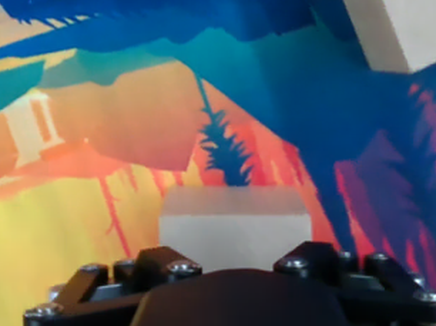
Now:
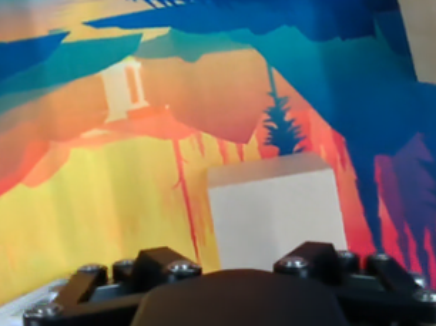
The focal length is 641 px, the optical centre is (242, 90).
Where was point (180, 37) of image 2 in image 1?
[89, 59]
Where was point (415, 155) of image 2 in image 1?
[382, 157]
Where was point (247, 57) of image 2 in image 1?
[171, 71]
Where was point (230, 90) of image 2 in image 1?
[155, 110]
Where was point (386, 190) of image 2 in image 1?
[355, 201]
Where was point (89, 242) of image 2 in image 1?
[17, 308]
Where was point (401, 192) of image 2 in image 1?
[369, 201]
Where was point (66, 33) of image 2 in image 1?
out of view
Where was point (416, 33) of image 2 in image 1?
[358, 15]
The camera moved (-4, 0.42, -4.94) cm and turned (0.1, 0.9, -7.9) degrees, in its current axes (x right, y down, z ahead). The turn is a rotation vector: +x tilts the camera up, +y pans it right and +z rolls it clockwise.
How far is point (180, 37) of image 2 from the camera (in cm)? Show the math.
In image 1: (89, 59)
Lens distortion: small
Without the rotation = (89, 59) rotated by (-0.1, -0.9, 7.9) degrees = (84, 38)
Parallax in x = 84 - 180 = -96 px
Pixels from centre = 84 - 242 = -158 px
Depth = (focal length × move right - pixels from centre × move ahead) / parallax = (641 × (-4) - (-158) × (-4.94)) / (-96) = (-2564 - 780.52) / (-96) = -3344.52 / (-96) = 34.8 cm
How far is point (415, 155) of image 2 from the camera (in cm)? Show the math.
In image 1: (382, 157)
Lens distortion: small
Without the rotation = (382, 157) rotated by (-0.1, -0.9, 7.9) degrees = (361, 176)
Parallax in x = 361 - 415 = -54 px
Pixels from centre = 361 - 242 = 119 px
Depth = (focal length × move right - pixels from centre × move ahead) / parallax = (641 × (-4) - 119 × (-4.94)) / (-54) = (-2564 - (-587.86)) / (-54) = -1976.14 / (-54) = 36.6 cm
